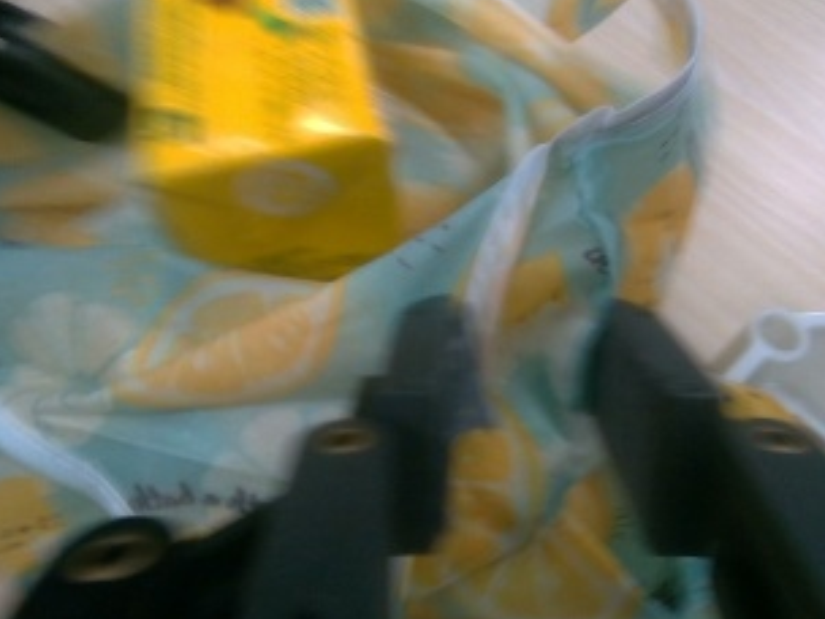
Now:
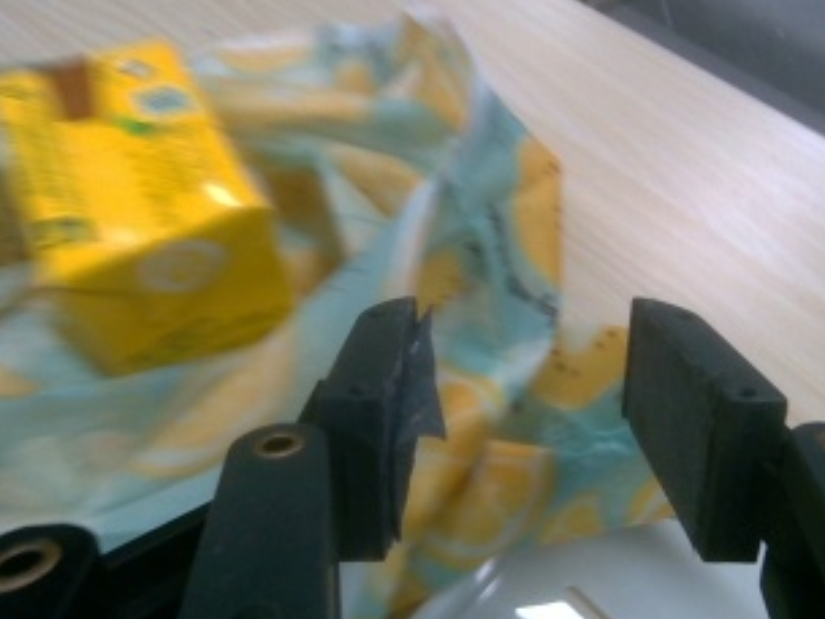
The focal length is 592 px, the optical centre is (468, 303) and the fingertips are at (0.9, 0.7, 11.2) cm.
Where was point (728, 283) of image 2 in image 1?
out of view
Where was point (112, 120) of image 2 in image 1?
[252, 12]
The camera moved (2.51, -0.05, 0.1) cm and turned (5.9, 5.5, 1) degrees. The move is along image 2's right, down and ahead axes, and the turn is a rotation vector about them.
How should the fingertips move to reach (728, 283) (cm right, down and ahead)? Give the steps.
Match in image 1: out of view, so can't triangulate
Estimated depth: about 26.3 cm
Right of the camera = (x - centre x) * depth / focal length = (728 - 468) * 26.3 / 592 = 11.6 cm
Down from the camera = (y - centre y) * depth / focal length = (283 - 303) * 26.3 / 592 = -0.9 cm
From the fingertips = (right, down, depth) - fingertips = (11.6, -0.9, 26.3) - (0.9, 0.7, 11.2) = (10.7, -1.6, 15.1) cm
Between the fingers? no
